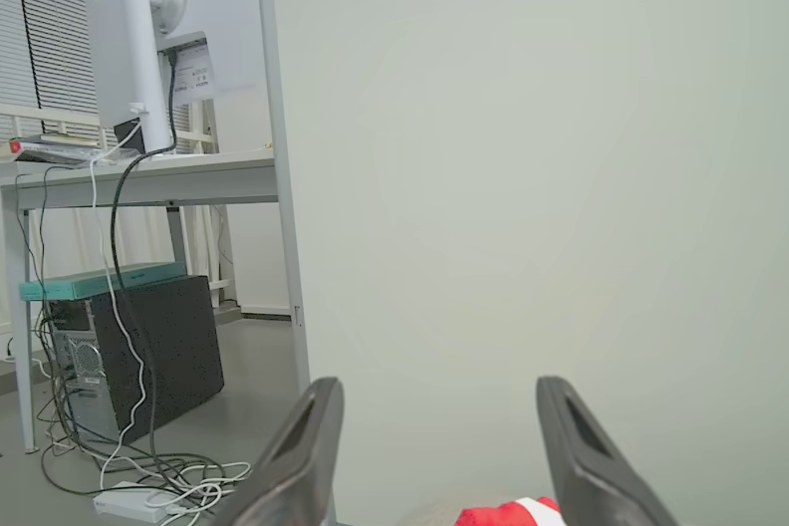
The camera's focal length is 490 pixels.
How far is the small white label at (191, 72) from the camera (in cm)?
98.9
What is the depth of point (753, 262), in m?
0.602
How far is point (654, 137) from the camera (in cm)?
60.2
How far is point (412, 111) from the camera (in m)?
0.674
